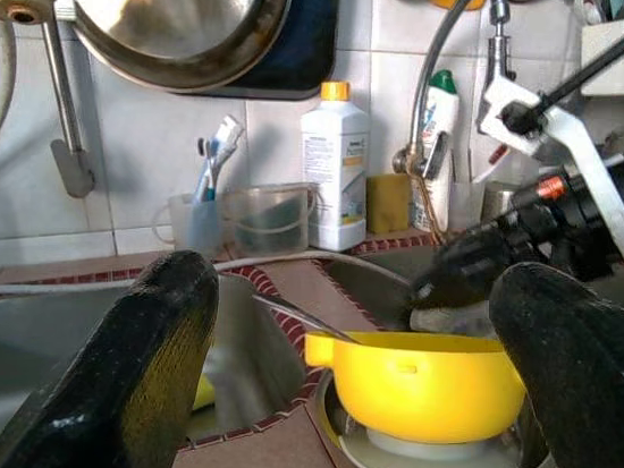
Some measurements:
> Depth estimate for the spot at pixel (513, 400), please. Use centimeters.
The spot at pixel (513, 400) is at a depth of 22.9 cm.
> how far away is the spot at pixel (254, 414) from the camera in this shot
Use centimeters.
In camera coordinates, the spot at pixel (254, 414) has a depth of 53.2 cm.
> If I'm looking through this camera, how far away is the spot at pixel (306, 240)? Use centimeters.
The camera is separated from the spot at pixel (306, 240) by 62.7 cm.
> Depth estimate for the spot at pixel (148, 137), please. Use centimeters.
Along the camera's viewing axis, the spot at pixel (148, 137) is 62.3 cm out.
